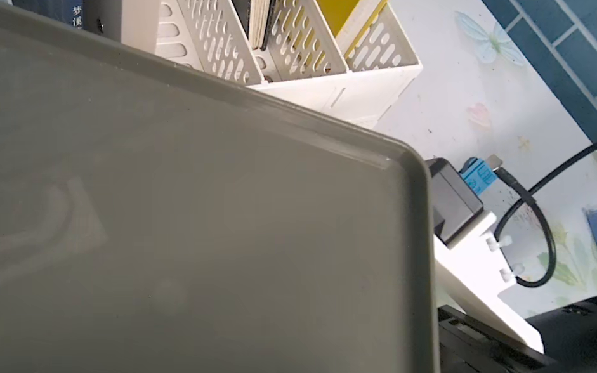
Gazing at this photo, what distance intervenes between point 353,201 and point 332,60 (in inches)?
10.21

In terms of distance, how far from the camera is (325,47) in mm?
394

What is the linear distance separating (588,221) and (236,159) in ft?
1.83

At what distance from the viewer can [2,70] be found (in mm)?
126

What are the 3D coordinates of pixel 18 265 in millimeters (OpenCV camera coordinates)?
(-75, 20, 103)

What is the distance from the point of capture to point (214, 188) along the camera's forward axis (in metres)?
0.13

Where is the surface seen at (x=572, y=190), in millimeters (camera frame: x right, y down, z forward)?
(330, 10, 577)

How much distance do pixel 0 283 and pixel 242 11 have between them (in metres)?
0.37

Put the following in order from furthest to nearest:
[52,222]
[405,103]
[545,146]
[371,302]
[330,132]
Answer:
1. [545,146]
2. [405,103]
3. [330,132]
4. [371,302]
5. [52,222]

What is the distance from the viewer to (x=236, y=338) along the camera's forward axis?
115 millimetres

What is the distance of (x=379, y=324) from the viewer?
0.14m

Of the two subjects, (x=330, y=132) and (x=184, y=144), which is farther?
(x=330, y=132)

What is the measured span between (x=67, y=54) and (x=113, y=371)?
0.10m

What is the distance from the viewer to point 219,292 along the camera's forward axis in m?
0.12

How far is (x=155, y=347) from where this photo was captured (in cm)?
10.6

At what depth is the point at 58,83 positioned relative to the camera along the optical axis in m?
0.13

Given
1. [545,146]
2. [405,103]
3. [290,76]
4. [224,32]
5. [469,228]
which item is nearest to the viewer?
[469,228]

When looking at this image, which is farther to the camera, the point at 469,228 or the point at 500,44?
the point at 500,44

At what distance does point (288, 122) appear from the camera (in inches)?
6.14

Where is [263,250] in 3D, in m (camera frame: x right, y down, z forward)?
(-0.012, 0.019, 0.130)

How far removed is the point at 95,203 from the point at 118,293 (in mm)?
27

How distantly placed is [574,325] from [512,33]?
59.6 cm

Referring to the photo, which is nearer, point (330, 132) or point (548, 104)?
point (330, 132)
